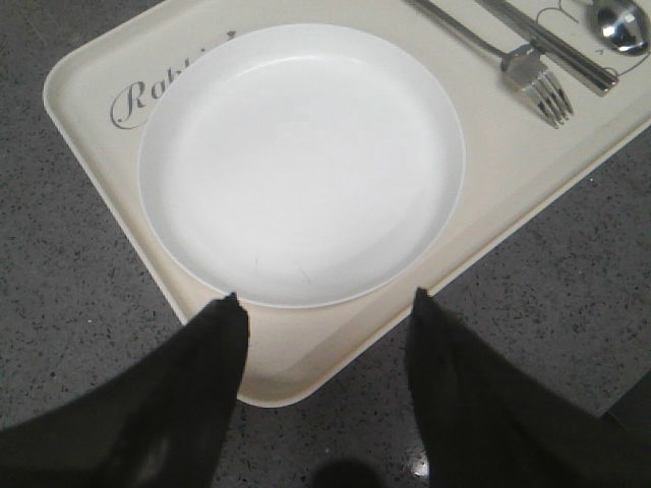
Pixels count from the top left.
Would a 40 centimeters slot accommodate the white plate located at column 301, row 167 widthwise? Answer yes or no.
Yes.

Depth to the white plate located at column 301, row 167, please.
11.8 inches.

